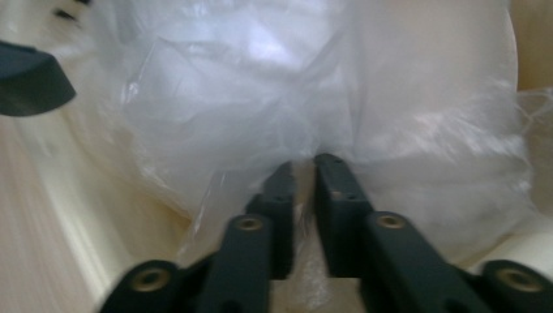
From where this photo was taken, how far away is the spot at [29, 136]?
256 mm

distance from the spot at [29, 136] to the spot at [97, 286]?
151 mm

The spot at [97, 286] or the spot at [427, 116], farther from camera?
the spot at [97, 286]

What distance separates the spot at [509, 97] from the camera?
179 mm

What depth would a depth sensor at the camera report for the spot at [97, 288]?
222 mm

Depth to the spot at [467, 239], please.
171 mm

